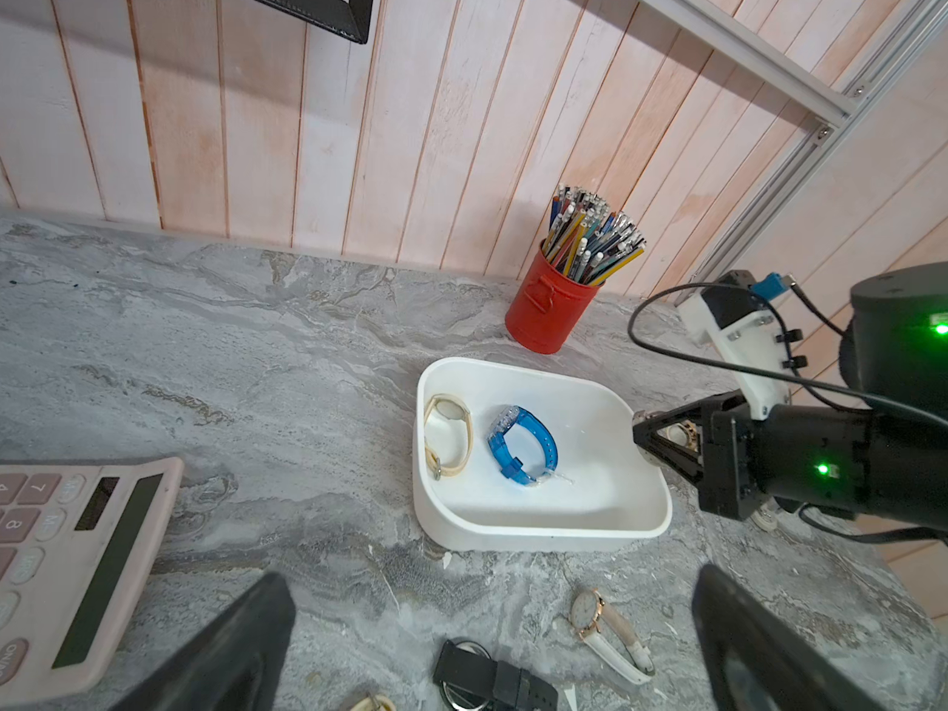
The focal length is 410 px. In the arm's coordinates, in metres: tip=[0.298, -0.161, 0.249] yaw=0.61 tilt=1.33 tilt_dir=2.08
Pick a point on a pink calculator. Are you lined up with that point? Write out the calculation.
Pink calculator: at (33, 563)
Going straight down, the gripper lands: below the image
Error right in the image ≈ -0.191 m
Error up in the image ≈ 0.060 m
Image right, in the arm's axes = (cos(yaw), sin(yaw)) = (cos(0.61), sin(0.61)) = (0.820, 0.573)
Image up, in the arm's axes = (-sin(yaw), cos(yaw)) = (-0.573, 0.820)
Move = error right × image right + error up × image up = -0.191 × (0.820, 0.573) + 0.060 × (-0.573, 0.820) = (-0.191, -0.060) m
Goal = tip + move = (0.298, -0.161) + (-0.191, -0.060) = (0.107, -0.221) m
Distance to move = √((-0.191)² + (-0.060)²) = 0.200 m
Lined up (within 0.02 m)? 0.200 ≥ 0.02, so no
